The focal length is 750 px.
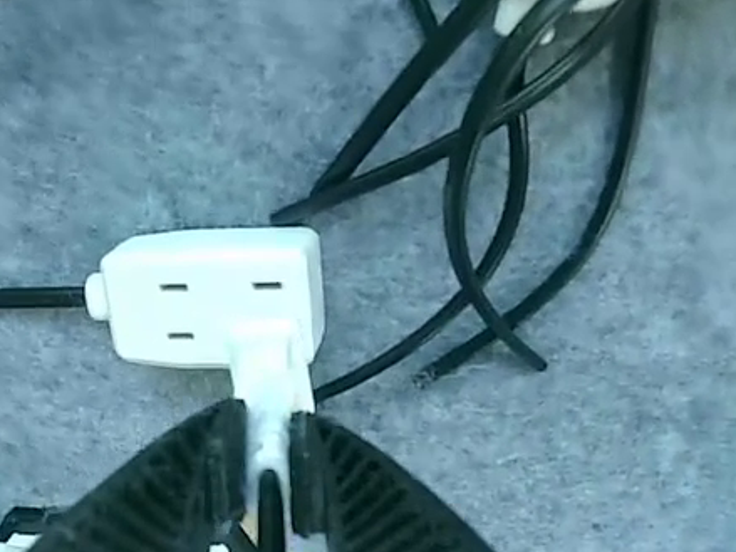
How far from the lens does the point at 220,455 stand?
0.116 metres

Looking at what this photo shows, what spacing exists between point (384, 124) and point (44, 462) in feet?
0.454

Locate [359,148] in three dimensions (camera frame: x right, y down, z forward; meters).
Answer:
(-0.002, -0.029, 0.173)

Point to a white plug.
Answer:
[272, 368]

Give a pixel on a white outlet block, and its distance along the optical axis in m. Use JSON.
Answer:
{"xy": [207, 294], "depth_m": 0.164}

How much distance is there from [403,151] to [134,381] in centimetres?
9.6

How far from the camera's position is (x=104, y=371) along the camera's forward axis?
0.203 m

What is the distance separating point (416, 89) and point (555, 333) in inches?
2.68

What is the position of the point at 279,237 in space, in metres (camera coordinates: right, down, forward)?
(-0.020, -0.009, 0.169)

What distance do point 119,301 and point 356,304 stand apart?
0.057m

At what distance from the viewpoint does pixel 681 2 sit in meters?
0.163

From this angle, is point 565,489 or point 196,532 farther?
point 565,489

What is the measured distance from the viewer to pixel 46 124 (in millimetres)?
183

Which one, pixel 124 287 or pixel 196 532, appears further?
pixel 124 287

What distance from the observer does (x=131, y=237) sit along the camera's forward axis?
178mm

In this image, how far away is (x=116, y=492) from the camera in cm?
10.3

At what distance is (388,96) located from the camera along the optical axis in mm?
170

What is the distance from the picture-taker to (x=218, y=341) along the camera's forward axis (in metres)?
0.167

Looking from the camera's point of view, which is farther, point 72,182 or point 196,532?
point 72,182
